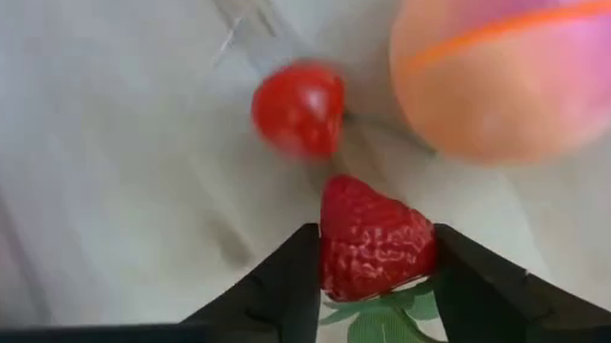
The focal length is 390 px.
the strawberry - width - 0.029 m.
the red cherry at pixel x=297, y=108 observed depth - 0.102 m.
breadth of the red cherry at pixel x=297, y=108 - 0.024 m.
